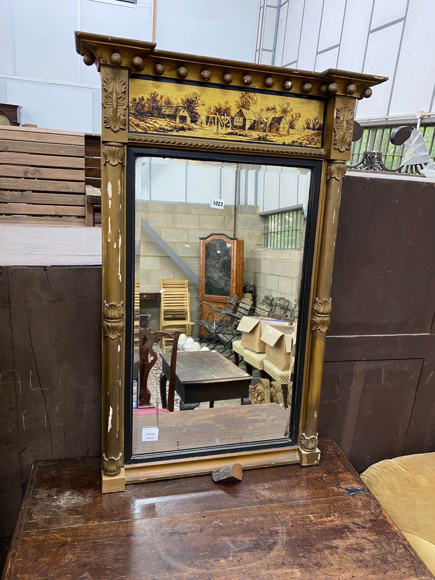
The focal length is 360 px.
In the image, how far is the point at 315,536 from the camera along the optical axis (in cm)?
98

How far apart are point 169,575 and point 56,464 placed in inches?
22.3

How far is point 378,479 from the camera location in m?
1.43

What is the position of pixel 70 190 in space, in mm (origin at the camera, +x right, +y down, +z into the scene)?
(-1275, -865, 3137)

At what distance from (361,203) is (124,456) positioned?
120 centimetres

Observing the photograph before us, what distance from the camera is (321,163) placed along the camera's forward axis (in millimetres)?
1067

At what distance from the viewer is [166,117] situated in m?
0.93

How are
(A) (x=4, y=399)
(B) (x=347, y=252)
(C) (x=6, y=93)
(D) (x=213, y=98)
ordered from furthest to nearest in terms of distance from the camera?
(C) (x=6, y=93) → (B) (x=347, y=252) → (A) (x=4, y=399) → (D) (x=213, y=98)

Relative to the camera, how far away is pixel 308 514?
1048mm

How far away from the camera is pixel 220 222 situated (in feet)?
3.75

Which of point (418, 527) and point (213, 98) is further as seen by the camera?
point (418, 527)

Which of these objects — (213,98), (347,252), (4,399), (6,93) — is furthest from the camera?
(6,93)

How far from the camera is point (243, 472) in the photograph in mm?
1214

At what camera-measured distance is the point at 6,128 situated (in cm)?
328

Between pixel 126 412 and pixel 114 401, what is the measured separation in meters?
0.07

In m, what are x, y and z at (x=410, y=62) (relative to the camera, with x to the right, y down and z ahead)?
(1.81, -2.13, 3.39)

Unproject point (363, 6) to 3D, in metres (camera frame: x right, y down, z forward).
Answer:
(1.59, -3.09, 3.96)

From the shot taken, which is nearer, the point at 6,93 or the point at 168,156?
the point at 168,156

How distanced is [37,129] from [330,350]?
10.9 ft

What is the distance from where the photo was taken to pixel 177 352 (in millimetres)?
1217

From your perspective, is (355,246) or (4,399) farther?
(355,246)

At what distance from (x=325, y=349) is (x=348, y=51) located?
4.30 m

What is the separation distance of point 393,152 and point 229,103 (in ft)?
9.34
